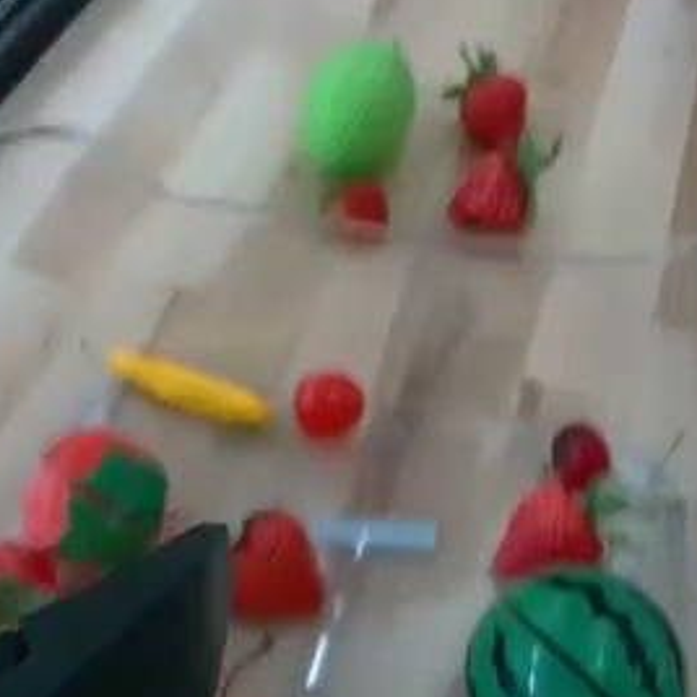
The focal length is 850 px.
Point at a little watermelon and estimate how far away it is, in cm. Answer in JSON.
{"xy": [576, 674], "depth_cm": 21.1}
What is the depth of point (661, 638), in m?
0.22
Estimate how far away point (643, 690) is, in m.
0.21
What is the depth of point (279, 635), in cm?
27.3
